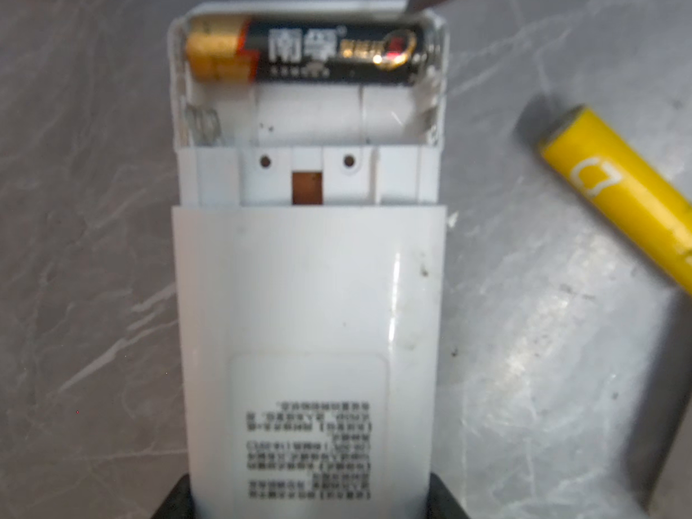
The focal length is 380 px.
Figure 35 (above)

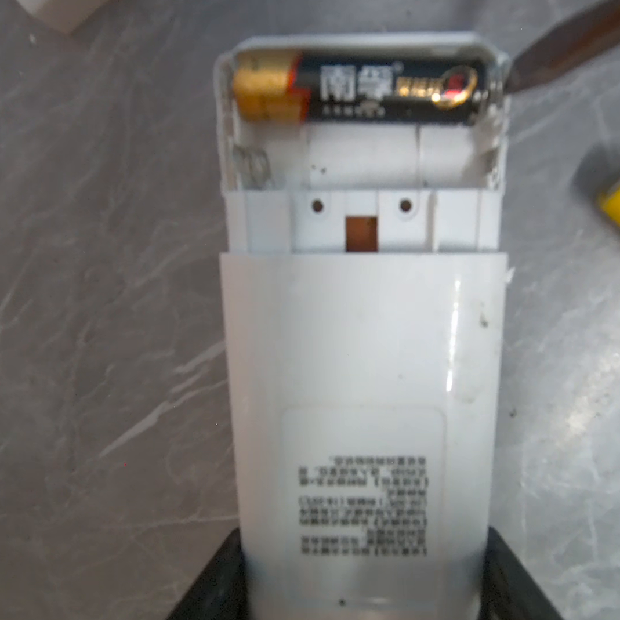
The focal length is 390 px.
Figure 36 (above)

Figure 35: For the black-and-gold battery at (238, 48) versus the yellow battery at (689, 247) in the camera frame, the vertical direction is up.
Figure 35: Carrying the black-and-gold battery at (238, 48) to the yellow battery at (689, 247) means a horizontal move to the right in the frame.
